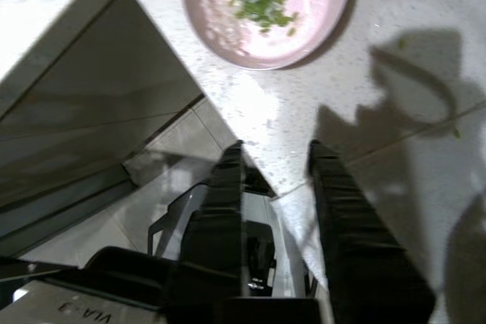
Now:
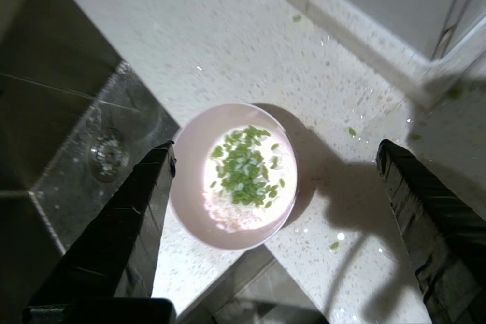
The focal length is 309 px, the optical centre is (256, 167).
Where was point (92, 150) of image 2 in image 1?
out of view
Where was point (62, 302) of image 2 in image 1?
on the gripper
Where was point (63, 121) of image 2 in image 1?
out of view
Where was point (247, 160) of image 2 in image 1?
out of view
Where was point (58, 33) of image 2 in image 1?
out of view
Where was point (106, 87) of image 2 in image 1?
out of view
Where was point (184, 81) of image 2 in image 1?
out of view
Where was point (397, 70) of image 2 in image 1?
out of view
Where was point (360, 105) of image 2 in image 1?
out of view
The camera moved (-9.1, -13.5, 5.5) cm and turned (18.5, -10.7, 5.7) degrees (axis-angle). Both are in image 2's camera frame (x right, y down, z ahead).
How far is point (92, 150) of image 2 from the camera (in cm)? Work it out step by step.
Match in image 1: out of view, so can't triangulate
Depth by eye ≈ 64.9 cm
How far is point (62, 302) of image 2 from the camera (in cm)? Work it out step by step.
Match in image 1: it moves with the camera, so can't triangulate
Depth by eye ≈ 6.1 cm
